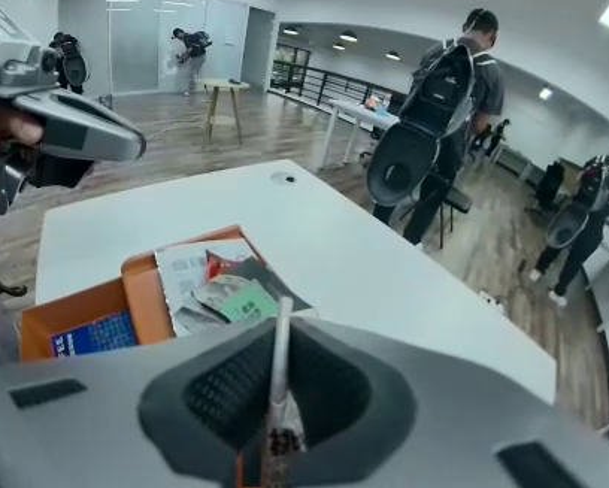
Input: How far from the camera would you say the spot at (315,49) is? Use feet. Reply in plain English.
Output: 14.1 feet, roughly.
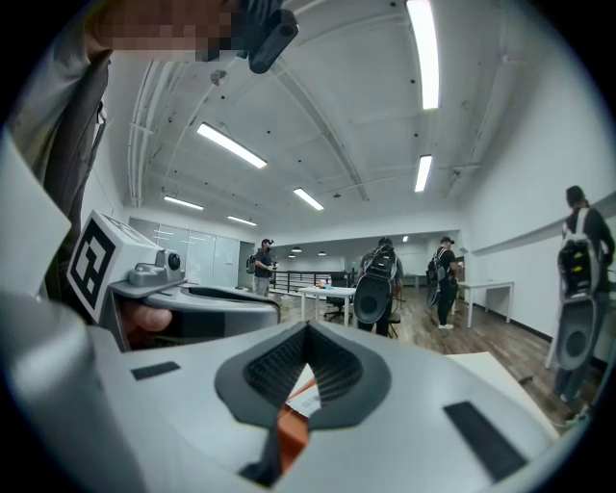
Input: How far from the camera would you say the spot at (246,218) is? Use feet. Reply in plain English.
Output: 19.2 feet, roughly.
